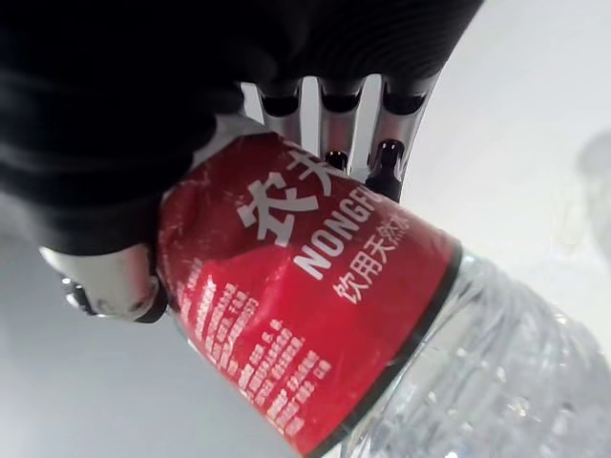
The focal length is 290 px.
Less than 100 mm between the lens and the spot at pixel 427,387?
Yes
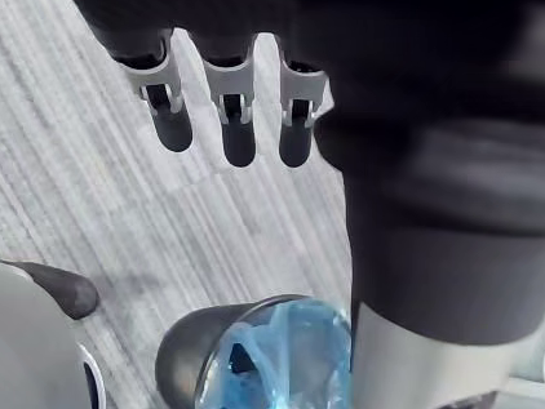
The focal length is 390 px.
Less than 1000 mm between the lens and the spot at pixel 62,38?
Yes
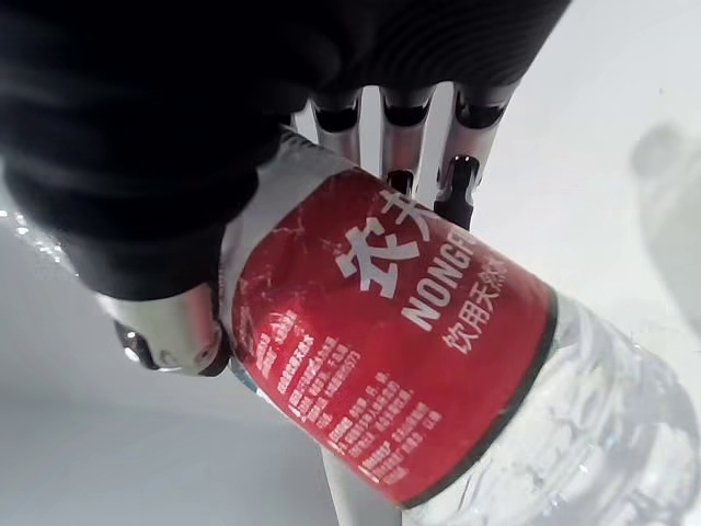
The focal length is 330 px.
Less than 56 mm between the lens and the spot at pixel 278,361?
No
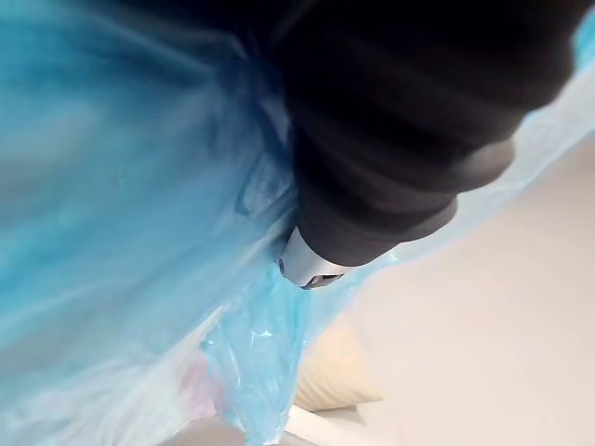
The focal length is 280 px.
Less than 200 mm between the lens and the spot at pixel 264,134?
Yes
